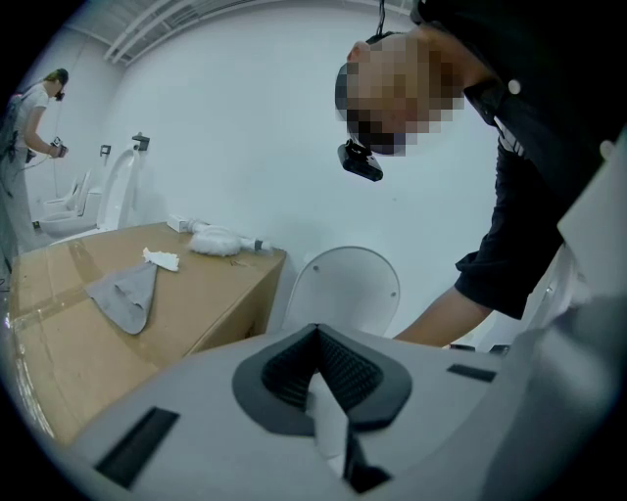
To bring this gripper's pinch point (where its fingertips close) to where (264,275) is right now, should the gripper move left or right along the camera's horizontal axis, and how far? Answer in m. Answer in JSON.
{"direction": "left", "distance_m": 0.158}

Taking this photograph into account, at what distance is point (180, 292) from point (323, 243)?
0.53m

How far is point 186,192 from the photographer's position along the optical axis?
0.63 metres

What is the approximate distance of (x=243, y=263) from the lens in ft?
1.52

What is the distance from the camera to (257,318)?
1.607 ft

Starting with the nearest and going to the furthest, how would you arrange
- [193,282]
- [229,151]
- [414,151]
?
[193,282] → [414,151] → [229,151]

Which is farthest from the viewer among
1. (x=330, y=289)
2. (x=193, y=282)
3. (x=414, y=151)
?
(x=414, y=151)

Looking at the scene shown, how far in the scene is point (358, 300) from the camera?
17.92 inches

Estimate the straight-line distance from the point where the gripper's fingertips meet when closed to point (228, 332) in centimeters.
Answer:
26.6

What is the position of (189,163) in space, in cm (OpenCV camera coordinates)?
(-67.6, -48.2, 59.7)

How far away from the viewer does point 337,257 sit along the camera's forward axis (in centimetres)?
44.5

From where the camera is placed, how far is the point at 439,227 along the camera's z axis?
1.936ft

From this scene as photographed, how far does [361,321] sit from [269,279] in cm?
34.6

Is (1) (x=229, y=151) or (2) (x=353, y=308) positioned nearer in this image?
(2) (x=353, y=308)

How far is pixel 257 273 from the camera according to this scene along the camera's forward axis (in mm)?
432

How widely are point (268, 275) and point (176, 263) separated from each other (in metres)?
0.28

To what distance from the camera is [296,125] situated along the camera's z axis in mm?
535

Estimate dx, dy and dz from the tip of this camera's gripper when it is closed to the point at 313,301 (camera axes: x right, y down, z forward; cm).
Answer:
(-0.9, 10.5, 34.4)

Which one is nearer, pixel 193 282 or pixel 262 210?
pixel 193 282

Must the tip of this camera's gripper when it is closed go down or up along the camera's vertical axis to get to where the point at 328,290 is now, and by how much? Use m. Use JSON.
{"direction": "down", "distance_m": 0.067}

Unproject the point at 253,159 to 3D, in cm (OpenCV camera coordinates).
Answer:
(-27.2, -42.2, 58.0)

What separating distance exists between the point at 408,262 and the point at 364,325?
1.261 feet

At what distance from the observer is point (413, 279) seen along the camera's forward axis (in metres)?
0.66

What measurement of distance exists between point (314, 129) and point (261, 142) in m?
0.25

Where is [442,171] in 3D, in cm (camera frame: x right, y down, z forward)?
(62.1, -38.8, 52.8)

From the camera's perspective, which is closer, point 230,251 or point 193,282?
point 193,282

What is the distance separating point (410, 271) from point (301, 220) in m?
0.58
